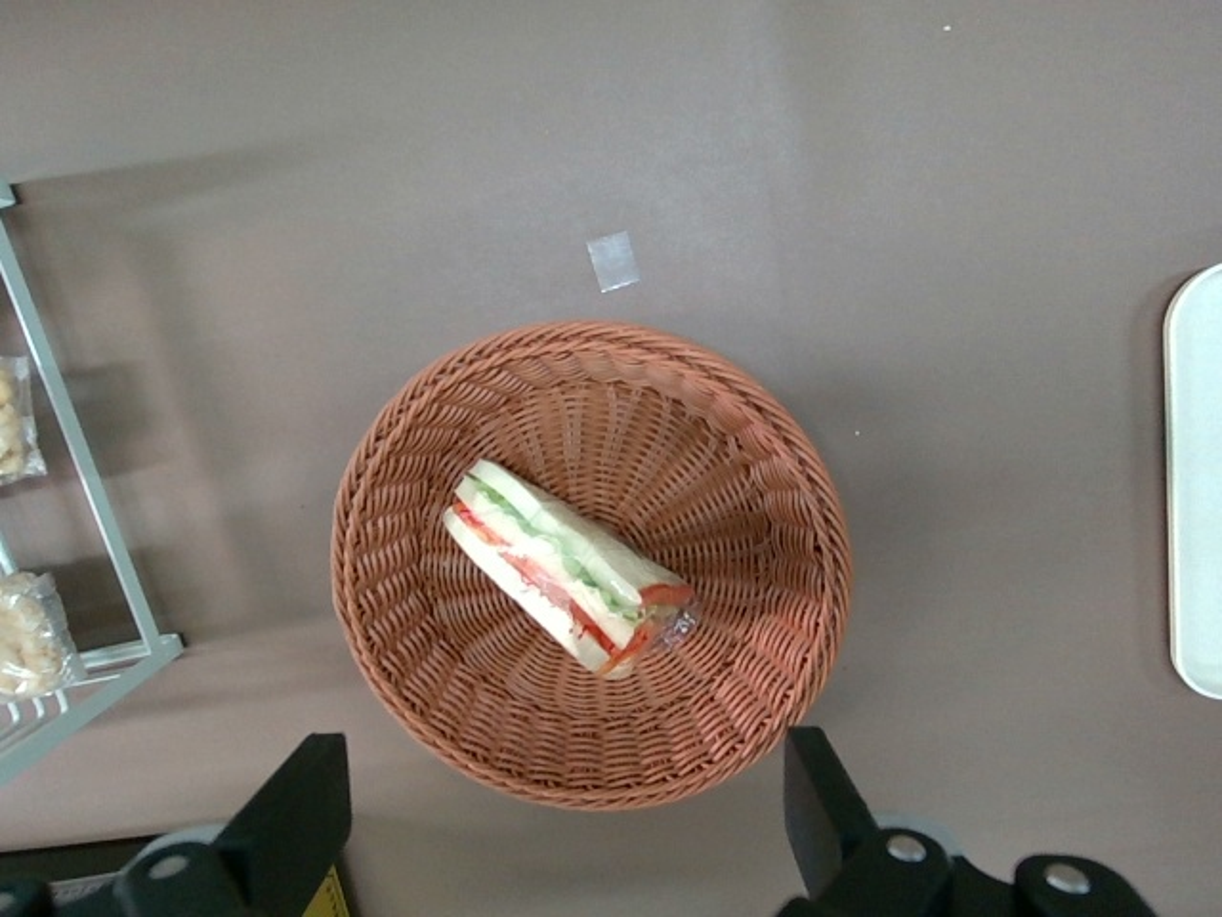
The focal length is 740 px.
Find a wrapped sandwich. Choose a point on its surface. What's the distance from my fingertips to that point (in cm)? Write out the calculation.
Where the fingertips would meet: pixel (561, 707), depth ≈ 16.3 cm
Wrapped sandwich: pixel (566, 570), depth ≈ 37.2 cm
Ahead = object depth − fingertip depth = 37.2 − 16.3 = 20.9 cm
Right of the fingertips ≈ -1.3 cm
Down from the fingertips ≈ -0.2 cm
Total distance = √(ahead² + right² + down²) = √(20.9² + (-1.3)² + (-0.2)²) = 20.9 cm
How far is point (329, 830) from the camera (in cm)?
13.6
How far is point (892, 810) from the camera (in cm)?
50.1
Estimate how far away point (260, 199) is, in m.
0.444
